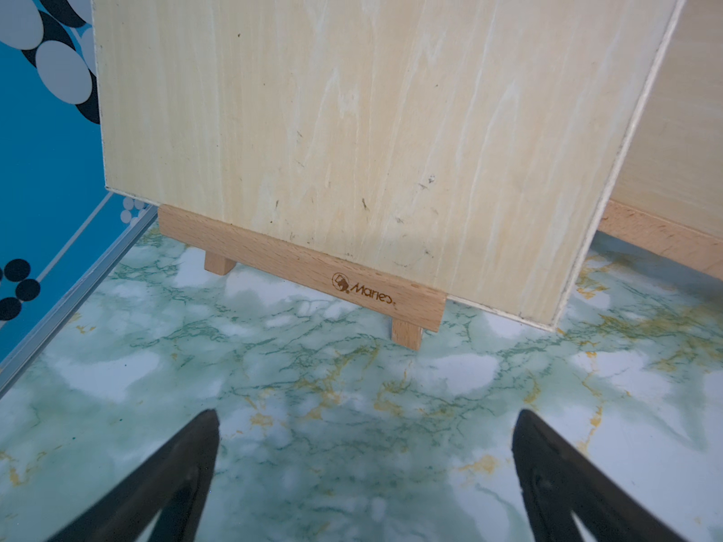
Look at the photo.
[request] Please compare the surface at x=43, y=308 and the surface at x=259, y=231 and say which is nearer to the camera.
[reply] The surface at x=259, y=231.
[request] Please compare the surface at x=656, y=389 and the surface at x=500, y=257 and say which is nearer to the camera.
[reply] The surface at x=500, y=257.
[request] Please compare the surface at x=241, y=383 and the surface at x=82, y=116 and say which is nearer to the camera.
[reply] The surface at x=241, y=383.
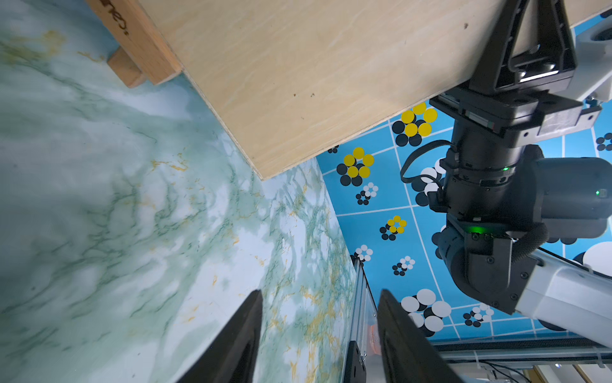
[request] Please compare the surface at x=562, y=169 and the surface at x=388, y=261 and say which is nearer to the camera.
[reply] The surface at x=562, y=169.
[request] Please compare the surface at x=247, y=251 and the surface at x=178, y=29 and say which is nearer to the camera.
[reply] The surface at x=178, y=29.
[request] Please compare the surface at x=207, y=125 and the surface at x=340, y=114 and say which is nearer to the camera.
[reply] The surface at x=340, y=114.
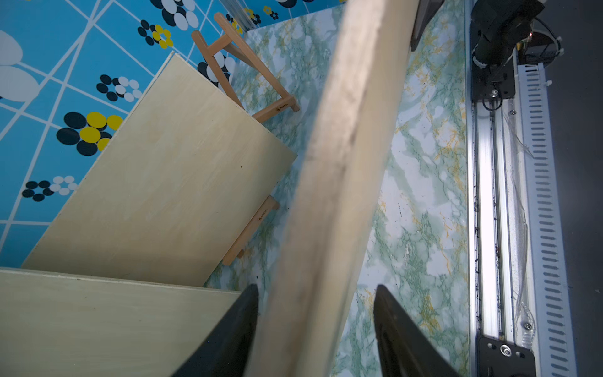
[request] Please compare the surface at x=303, y=49 and the surface at x=224, y=235 and say which is nearer to the camera.
[reply] The surface at x=224, y=235.
[request] Please compare the surface at x=260, y=97 and the surface at x=202, y=289 and say which is nearer to the camera.
[reply] The surface at x=202, y=289.
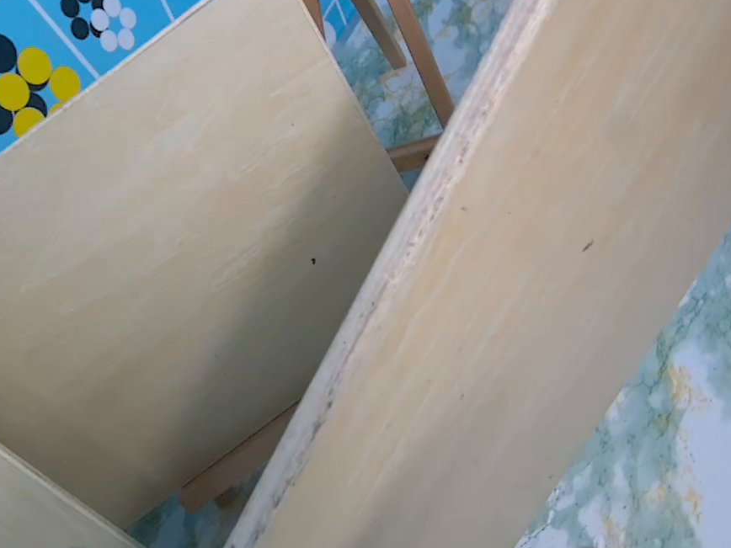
[request] Please compare the surface at x=74, y=71 and the surface at x=376, y=533 and say which is nearer to the camera.
[reply] The surface at x=376, y=533.
[request] Please compare the surface at x=729, y=510 and the surface at x=93, y=73 and say which is nearer to the camera.
[reply] The surface at x=729, y=510.
